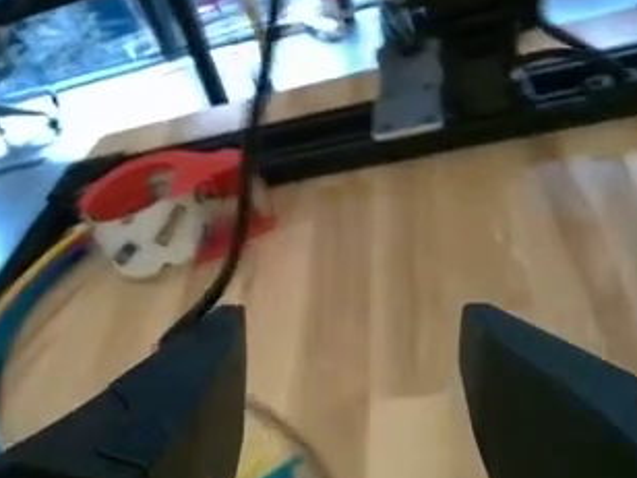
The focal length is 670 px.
The red tape dispenser — how wide is it in reality (inches)? Just the number.
Answer: 4.1
The red tape dispenser is how far from the camera (inches)? Just the number.
Answer: 17.9
